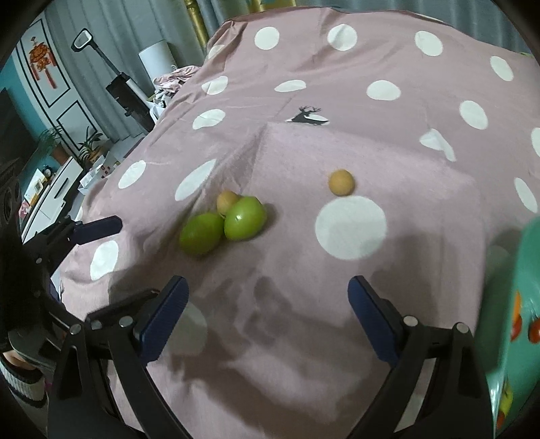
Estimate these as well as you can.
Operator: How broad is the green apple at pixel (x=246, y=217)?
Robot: ~44 mm.
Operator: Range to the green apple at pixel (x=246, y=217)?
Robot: ~182 mm.
